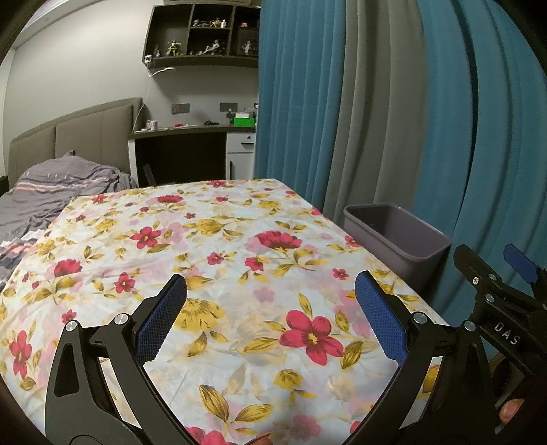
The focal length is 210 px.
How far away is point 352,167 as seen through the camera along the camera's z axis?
0.593 meters

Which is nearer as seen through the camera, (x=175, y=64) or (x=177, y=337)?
(x=177, y=337)

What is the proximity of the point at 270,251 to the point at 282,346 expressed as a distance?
0.184 m

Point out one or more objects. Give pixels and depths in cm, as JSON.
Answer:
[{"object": "floral cloth", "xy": [212, 246], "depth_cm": 36.0}, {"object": "desk", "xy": [191, 132], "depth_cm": 123.2}]

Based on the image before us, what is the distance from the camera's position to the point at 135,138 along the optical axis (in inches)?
43.30

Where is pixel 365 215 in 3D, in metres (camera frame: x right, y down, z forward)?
(0.249, -0.008, 0.507)

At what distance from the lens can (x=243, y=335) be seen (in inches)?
8.23

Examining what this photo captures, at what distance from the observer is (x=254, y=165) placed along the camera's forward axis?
146.1 centimetres

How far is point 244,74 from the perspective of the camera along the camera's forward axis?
1618 mm

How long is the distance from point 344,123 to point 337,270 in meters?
0.483

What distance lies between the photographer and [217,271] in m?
0.303

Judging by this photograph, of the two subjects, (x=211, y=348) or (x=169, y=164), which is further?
(x=169, y=164)

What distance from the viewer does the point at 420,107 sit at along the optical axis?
0.391 m

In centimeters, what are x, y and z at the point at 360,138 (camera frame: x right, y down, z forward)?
(26.5, -23.7, 54.7)

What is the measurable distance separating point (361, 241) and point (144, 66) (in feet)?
6.816

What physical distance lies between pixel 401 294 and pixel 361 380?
170mm

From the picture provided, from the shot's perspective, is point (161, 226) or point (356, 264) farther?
point (161, 226)

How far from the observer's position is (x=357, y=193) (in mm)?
618
